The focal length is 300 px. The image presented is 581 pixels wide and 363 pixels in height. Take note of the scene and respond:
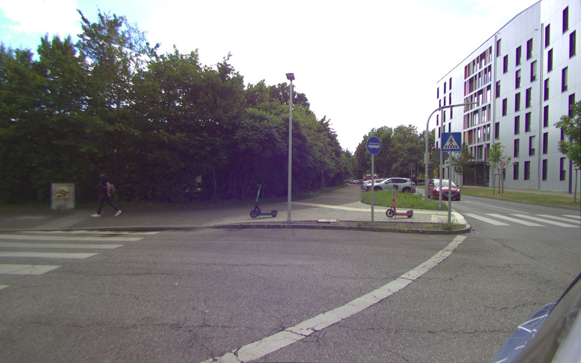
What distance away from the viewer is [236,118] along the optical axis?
15678 mm

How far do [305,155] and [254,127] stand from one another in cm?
435

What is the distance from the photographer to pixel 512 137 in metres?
39.1

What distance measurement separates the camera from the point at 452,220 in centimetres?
1005

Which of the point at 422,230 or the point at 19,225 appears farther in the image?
the point at 19,225

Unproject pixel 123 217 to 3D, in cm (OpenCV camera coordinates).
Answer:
(-637, 148, 1171)

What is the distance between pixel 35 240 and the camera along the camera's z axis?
7860 mm

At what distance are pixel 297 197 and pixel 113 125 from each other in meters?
11.0

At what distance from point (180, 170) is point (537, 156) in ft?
128

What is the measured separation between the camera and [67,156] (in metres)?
13.8

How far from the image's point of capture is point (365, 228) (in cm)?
948

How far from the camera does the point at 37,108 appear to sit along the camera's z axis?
13.9 metres

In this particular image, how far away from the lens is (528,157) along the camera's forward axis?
36.0 metres

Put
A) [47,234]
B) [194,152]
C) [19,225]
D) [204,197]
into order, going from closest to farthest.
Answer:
1. [47,234]
2. [19,225]
3. [194,152]
4. [204,197]

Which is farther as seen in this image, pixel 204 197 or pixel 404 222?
pixel 204 197

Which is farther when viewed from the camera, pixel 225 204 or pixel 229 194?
pixel 229 194

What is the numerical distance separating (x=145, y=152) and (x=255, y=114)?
240 inches

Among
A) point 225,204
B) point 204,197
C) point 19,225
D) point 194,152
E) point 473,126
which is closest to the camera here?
point 19,225

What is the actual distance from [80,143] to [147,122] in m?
3.34

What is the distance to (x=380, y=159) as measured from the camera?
46.0m

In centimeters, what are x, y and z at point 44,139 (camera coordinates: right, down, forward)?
(-1070, -162, 1329)

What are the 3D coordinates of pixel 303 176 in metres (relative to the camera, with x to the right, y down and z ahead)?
(1.38, -0.12, 24.38)

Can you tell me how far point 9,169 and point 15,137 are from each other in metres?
2.19
